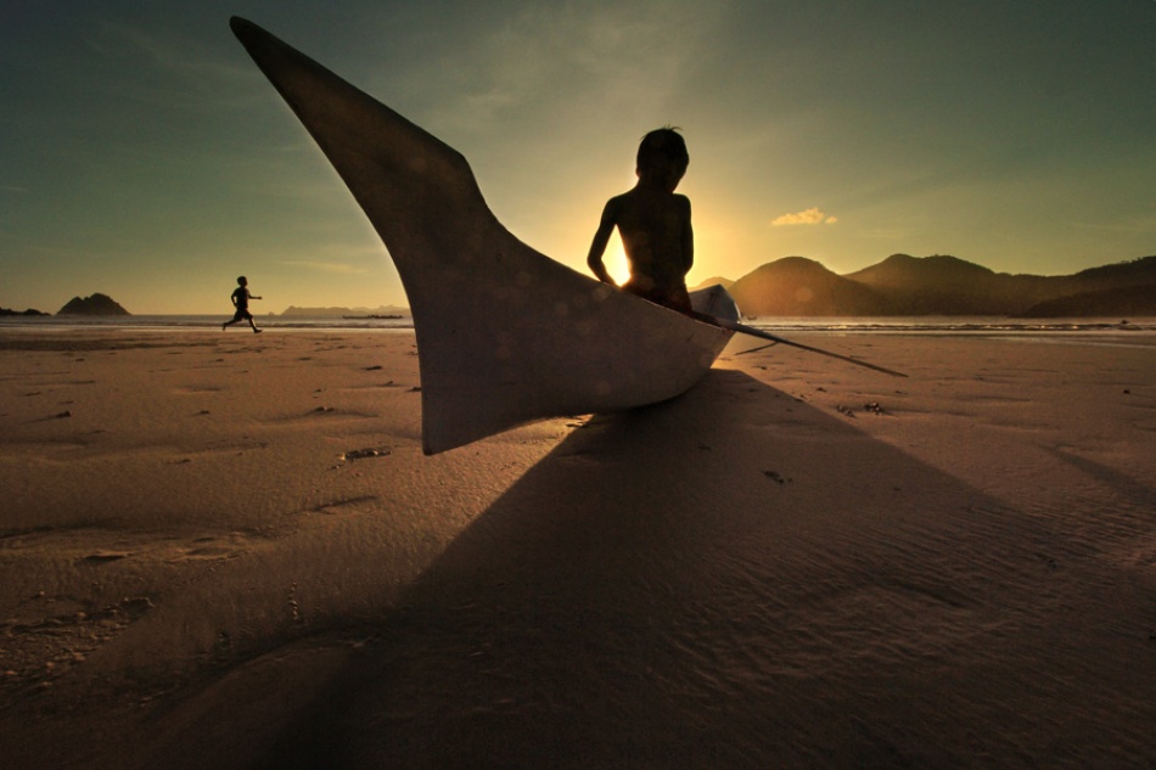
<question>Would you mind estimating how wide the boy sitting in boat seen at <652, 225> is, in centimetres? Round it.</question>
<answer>35 centimetres</answer>
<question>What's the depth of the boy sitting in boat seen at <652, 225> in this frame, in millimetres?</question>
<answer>2028 millimetres</answer>
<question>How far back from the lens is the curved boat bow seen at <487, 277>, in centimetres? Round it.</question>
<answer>117 centimetres</answer>
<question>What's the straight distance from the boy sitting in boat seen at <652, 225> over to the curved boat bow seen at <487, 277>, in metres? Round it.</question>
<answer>1.06 metres</answer>
